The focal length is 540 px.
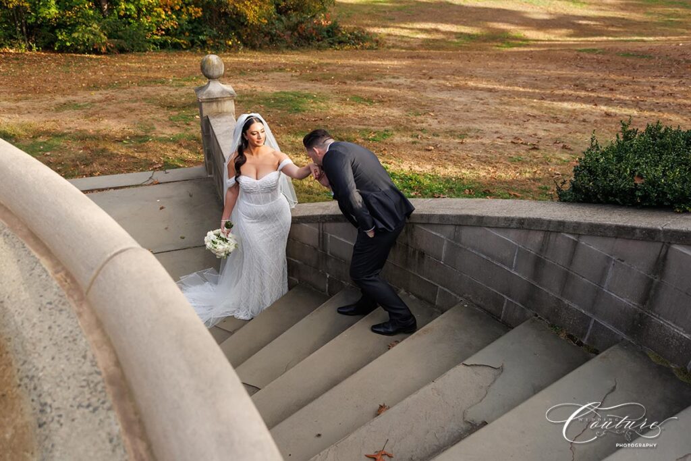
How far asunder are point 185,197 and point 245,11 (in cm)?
1434

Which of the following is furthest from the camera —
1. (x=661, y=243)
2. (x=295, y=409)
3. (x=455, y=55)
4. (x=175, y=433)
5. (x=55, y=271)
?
(x=455, y=55)

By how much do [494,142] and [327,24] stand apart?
52.5ft

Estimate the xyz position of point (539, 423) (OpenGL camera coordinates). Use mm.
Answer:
(1267, -1261, -3547)

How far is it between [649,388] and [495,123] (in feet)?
25.0

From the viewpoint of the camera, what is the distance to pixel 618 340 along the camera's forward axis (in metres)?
4.13

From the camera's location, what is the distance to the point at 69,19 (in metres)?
19.6

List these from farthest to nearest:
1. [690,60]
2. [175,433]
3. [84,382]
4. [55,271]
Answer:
1. [690,60]
2. [55,271]
3. [84,382]
4. [175,433]

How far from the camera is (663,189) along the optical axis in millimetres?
4074

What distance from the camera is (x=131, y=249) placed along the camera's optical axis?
2.60 meters

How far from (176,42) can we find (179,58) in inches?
93.1

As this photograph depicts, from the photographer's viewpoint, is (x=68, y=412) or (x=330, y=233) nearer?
(x=68, y=412)

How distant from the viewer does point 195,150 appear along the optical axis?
1017 centimetres

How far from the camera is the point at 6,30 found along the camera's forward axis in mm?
19453

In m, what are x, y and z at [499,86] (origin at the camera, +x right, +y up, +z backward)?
(3.99, 3.72, -14.04)

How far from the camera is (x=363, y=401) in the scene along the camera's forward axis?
435 cm

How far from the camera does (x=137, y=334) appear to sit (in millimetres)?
2195

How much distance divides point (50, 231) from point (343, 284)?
3.80 meters

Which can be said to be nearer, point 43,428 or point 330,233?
point 43,428

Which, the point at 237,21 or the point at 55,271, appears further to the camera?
the point at 237,21

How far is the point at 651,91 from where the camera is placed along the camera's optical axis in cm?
1284

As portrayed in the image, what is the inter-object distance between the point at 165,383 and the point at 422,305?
153 inches

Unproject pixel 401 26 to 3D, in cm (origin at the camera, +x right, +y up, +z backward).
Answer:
(273, 1000, -2664)
